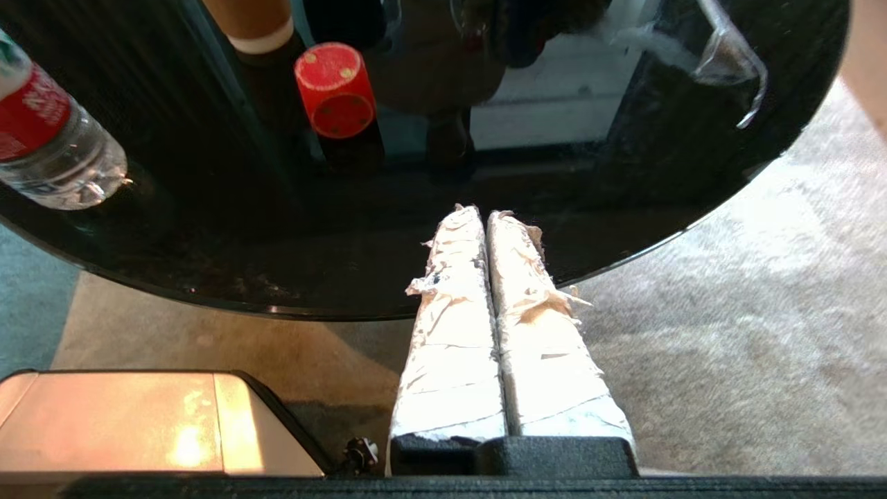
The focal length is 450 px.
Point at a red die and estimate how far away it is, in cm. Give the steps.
Pixel: (334, 91)
Edge pixels: (302, 101), (370, 80)
Apparent size = sqrt((370 - 302)^2 + (101 - 80)^2) = 71 px
True size ≈ 4.7 cm
Distance from the camera = focal length * true size / apparent size = 450 * 4.7 / 71 = 29.8 cm
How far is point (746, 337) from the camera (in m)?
0.699
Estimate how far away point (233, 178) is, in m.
0.323
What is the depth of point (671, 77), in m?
0.362
